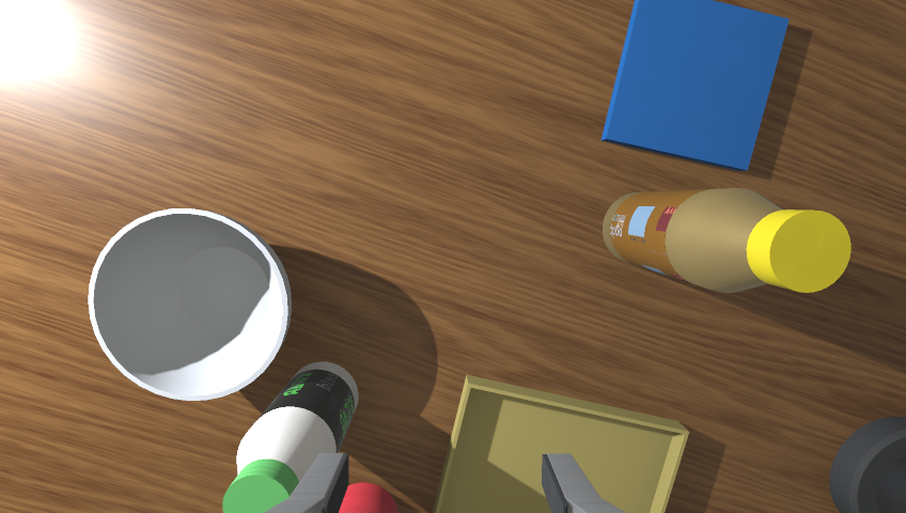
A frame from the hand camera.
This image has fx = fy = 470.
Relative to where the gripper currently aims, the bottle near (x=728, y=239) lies 12 cm right and 7 cm up.
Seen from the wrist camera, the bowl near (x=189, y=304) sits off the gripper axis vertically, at 2 cm up.
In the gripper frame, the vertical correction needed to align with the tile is 16 cm up.
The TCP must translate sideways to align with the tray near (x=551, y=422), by 7 cm right.
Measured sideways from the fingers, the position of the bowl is 17 cm left.
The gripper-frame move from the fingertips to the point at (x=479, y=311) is 2 cm right, 1 cm up and 18 cm forward.
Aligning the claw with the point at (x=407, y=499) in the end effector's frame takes 3 cm left and 12 cm down.
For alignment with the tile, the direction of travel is right.
